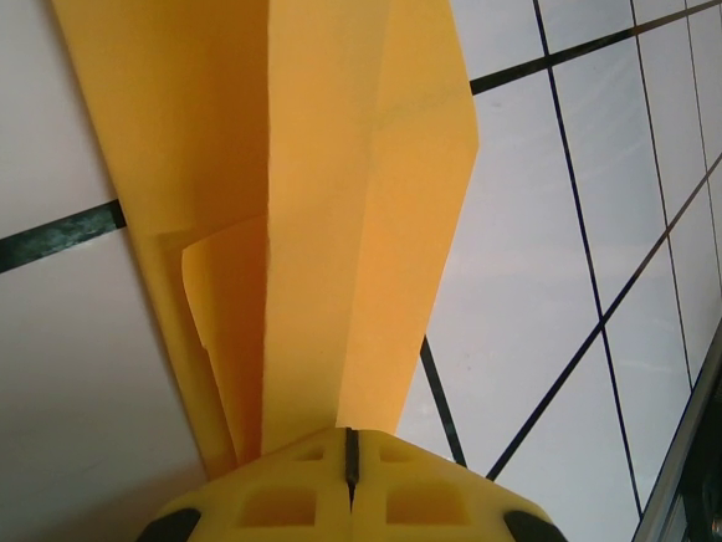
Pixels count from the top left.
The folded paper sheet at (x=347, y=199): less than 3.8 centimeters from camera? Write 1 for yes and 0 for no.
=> 0
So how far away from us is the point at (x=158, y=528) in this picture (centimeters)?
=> Approximately 5.9 centimeters.
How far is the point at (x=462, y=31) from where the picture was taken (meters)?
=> Maybe 0.133 meters.
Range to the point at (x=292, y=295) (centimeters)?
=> The depth is 8.6 centimeters.
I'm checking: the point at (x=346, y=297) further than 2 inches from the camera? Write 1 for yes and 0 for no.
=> 1
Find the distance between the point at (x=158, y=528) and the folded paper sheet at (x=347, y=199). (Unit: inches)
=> It's about 2.4 inches.
